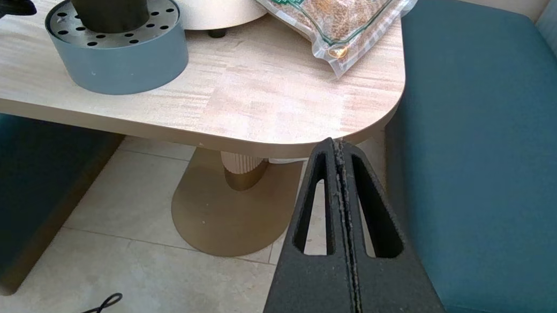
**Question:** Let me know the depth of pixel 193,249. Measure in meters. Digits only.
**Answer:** 1.004

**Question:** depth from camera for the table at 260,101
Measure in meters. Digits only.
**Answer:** 0.350

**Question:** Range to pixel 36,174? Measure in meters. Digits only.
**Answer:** 0.878

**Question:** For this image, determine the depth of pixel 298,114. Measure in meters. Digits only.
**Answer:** 0.338

